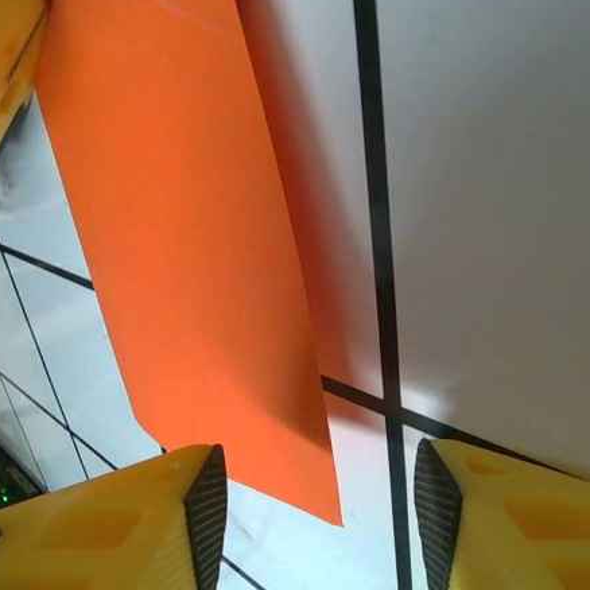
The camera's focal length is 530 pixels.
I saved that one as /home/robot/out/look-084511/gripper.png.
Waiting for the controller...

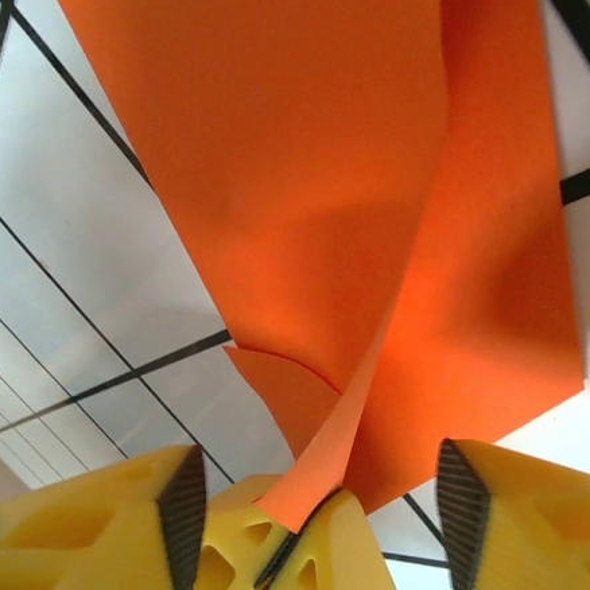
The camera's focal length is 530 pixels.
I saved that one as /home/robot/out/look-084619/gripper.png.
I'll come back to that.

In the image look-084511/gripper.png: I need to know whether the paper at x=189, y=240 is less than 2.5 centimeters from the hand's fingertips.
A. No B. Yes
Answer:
A.
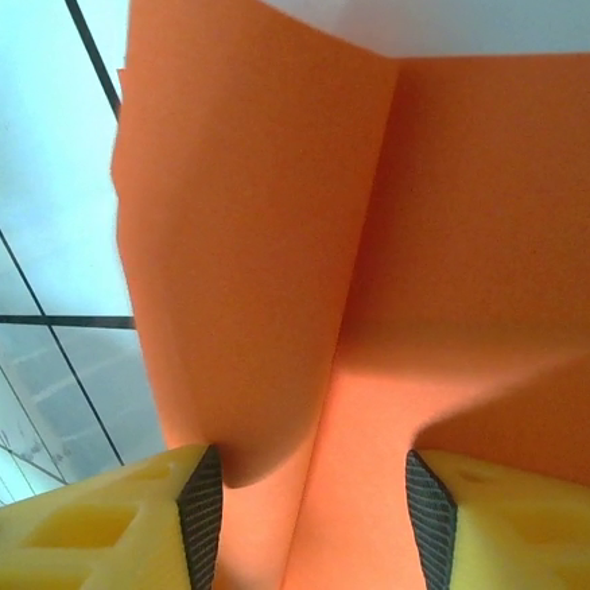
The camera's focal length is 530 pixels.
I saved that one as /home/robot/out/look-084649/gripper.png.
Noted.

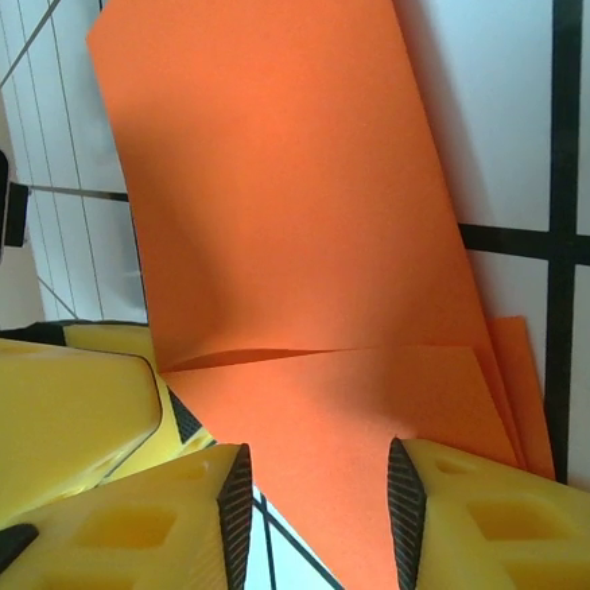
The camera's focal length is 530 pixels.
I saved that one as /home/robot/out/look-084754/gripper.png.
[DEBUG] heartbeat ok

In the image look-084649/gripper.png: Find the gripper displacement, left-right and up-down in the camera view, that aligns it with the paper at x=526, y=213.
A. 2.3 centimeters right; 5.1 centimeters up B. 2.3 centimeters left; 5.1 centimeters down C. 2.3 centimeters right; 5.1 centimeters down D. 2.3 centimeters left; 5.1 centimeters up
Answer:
A.
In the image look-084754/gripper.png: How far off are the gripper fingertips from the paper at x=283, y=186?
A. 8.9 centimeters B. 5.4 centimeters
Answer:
B.
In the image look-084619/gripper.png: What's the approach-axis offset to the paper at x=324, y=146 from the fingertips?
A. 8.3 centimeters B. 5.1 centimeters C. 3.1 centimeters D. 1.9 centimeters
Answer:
C.
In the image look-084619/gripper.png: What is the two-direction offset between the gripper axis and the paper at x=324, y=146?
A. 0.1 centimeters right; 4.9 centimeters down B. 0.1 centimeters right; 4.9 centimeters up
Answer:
B.
